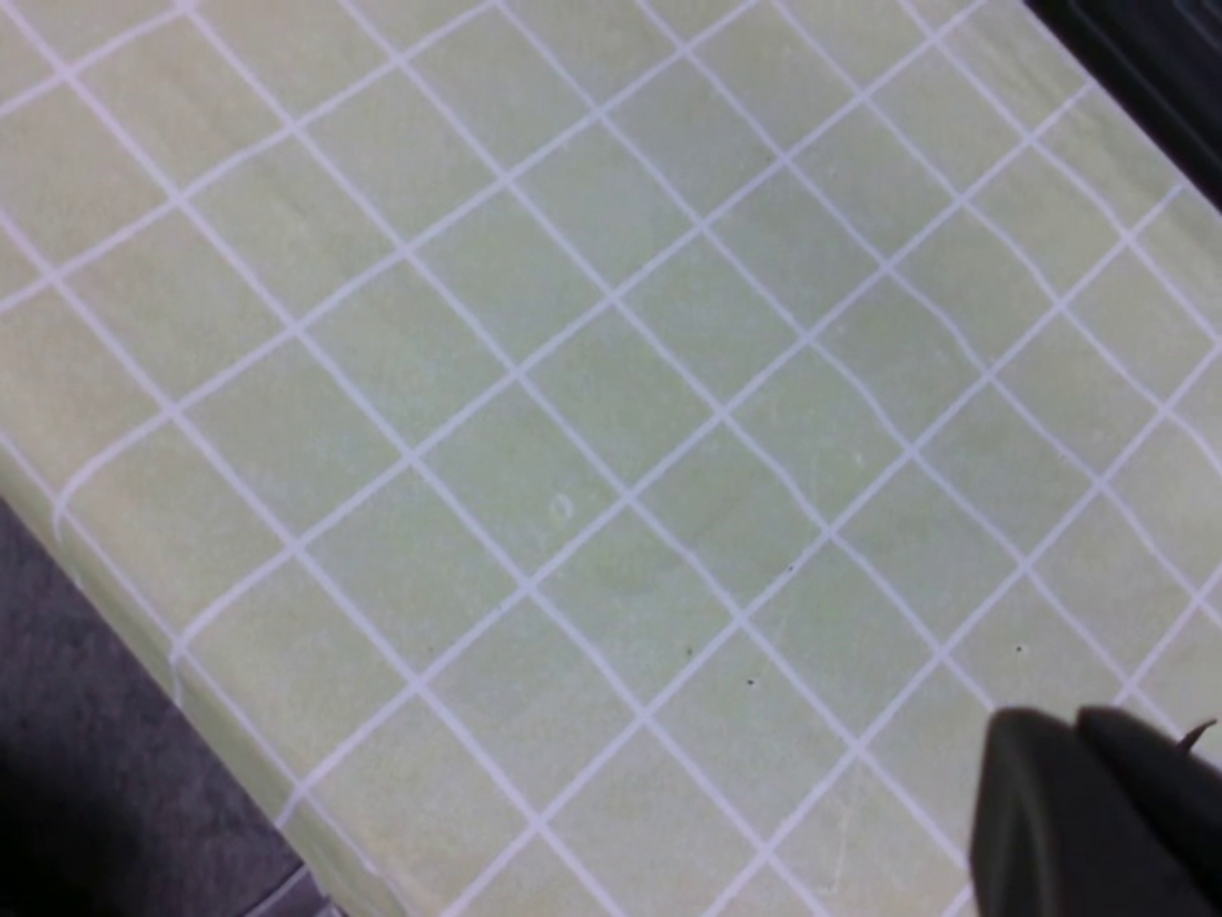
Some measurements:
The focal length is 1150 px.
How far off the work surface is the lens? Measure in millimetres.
around 304 mm
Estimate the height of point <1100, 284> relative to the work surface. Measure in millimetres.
around 0 mm
